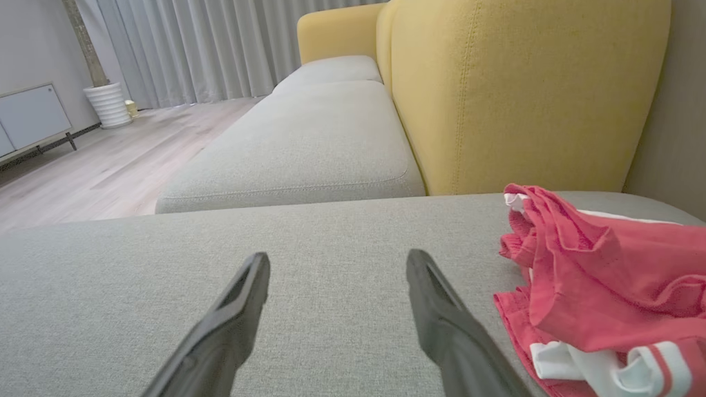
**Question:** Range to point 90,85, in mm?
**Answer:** Point 90,85 sits about 3082 mm away.

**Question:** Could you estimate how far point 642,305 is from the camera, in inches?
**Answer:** Point 642,305 sits about 7.2 in away.

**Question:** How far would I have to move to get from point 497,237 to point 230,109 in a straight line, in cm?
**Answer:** It comes to 329.4 cm.

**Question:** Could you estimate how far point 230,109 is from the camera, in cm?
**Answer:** That's 325.3 cm.

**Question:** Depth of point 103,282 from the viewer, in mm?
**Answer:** About 344 mm from the camera.

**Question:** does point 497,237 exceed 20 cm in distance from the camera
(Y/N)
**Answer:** Y.

